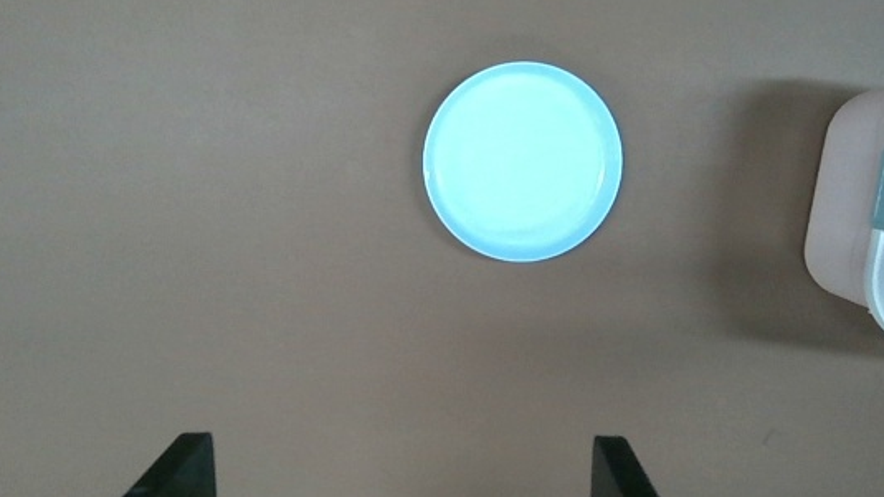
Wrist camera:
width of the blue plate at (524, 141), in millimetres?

186 mm

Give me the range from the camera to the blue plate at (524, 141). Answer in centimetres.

60.8 cm

